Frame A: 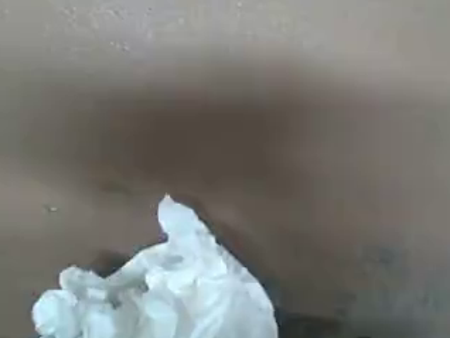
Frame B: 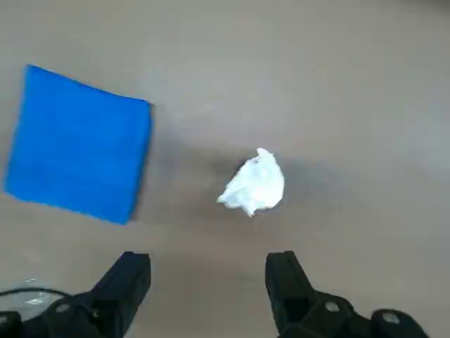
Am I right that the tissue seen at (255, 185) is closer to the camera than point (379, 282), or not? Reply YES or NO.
YES
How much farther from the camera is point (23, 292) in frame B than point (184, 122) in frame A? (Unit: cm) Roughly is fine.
29
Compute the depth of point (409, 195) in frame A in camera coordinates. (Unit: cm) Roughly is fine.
16
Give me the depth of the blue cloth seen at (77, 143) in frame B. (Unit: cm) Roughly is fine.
38
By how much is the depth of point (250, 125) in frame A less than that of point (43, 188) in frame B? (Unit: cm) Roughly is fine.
23
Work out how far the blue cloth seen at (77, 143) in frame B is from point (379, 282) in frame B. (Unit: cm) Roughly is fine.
53
